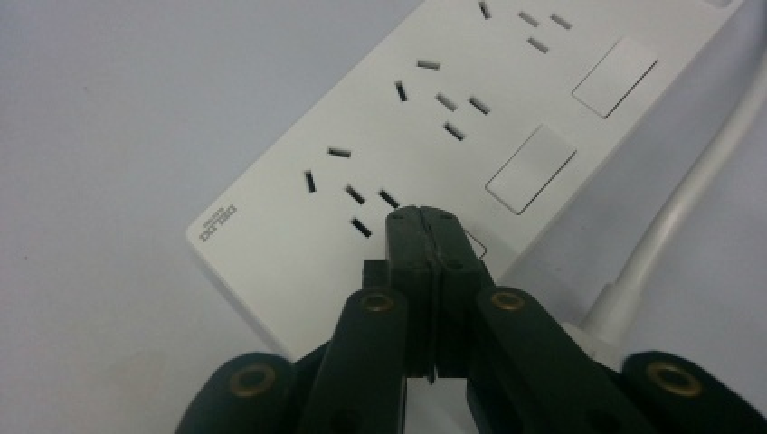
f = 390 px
> the switch @ <545, 154>, width
Looks like 1.4 cm.
> distance from camera to the switch @ <545, 154>?
12.4 cm.
